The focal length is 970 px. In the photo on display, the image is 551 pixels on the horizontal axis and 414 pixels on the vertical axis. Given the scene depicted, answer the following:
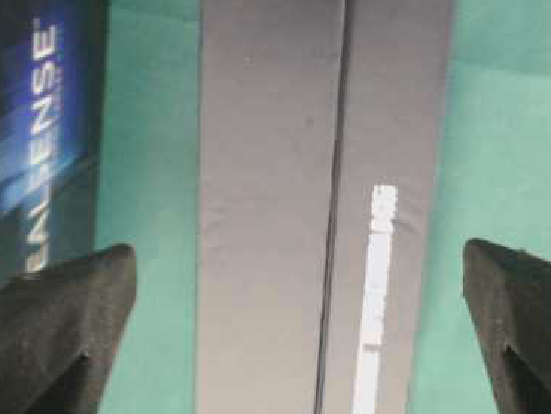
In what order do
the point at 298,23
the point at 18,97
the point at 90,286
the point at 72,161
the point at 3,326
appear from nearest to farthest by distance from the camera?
the point at 3,326 < the point at 90,286 < the point at 298,23 < the point at 18,97 < the point at 72,161

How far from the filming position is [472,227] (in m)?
0.298

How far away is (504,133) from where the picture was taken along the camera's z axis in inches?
11.24

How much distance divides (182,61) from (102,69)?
25mm

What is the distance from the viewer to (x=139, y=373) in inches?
13.39

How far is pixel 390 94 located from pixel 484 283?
60mm

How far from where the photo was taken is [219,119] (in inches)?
8.16

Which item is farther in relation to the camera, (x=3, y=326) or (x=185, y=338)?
(x=185, y=338)

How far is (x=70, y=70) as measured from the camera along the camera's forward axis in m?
0.275

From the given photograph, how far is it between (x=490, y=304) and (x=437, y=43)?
0.223 feet

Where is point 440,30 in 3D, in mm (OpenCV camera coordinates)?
(33, -35, 192)

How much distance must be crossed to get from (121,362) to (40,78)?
0.400 feet

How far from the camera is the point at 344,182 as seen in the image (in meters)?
0.207

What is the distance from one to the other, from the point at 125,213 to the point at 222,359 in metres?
0.103

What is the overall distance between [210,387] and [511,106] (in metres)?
0.123

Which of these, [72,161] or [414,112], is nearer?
[414,112]

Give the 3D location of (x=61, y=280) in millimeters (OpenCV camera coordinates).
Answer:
(-29, 10, 132)

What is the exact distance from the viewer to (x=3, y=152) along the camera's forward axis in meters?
0.245

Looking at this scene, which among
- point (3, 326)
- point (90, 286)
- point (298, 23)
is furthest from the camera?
point (298, 23)

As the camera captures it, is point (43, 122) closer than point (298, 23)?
No

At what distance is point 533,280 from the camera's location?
0.128 m

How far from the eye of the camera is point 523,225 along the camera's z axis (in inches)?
11.58

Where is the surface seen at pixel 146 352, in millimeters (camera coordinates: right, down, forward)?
(-45, 51, 337)
